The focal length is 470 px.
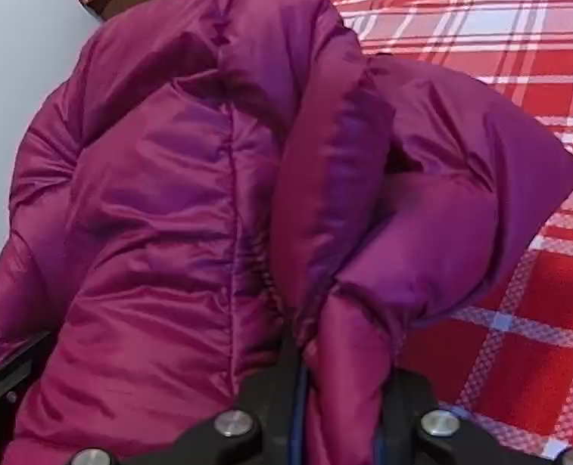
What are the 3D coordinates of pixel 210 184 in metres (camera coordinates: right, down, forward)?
(-0.023, -0.014, 0.136)

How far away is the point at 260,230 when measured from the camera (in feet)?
0.427

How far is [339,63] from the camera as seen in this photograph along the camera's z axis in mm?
112

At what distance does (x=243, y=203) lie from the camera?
132 mm

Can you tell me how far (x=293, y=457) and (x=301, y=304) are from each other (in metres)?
0.036

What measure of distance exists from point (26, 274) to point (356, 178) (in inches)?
6.15

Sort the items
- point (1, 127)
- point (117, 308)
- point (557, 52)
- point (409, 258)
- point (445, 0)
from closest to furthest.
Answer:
point (409, 258), point (117, 308), point (557, 52), point (445, 0), point (1, 127)

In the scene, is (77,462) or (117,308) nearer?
(77,462)

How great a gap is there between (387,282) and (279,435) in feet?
0.130

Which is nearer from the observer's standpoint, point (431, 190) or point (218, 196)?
point (431, 190)

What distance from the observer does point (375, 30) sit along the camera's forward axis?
0.380 metres

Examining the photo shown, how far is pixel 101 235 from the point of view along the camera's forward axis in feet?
0.481

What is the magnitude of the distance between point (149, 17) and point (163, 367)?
0.131 metres

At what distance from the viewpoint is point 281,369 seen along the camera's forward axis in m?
0.098

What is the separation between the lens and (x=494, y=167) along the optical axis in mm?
112

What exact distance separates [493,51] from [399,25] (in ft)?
0.374

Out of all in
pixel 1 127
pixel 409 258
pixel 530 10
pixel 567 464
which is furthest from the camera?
pixel 1 127

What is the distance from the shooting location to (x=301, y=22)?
0.136 m

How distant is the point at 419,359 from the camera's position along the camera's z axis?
0.180 metres

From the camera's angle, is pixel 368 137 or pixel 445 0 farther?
pixel 445 0

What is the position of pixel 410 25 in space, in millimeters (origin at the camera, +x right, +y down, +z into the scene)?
(103, -176, 355)

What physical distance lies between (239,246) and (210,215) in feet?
0.045

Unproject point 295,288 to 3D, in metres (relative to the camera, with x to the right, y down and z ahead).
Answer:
(0.002, 0.013, 0.105)
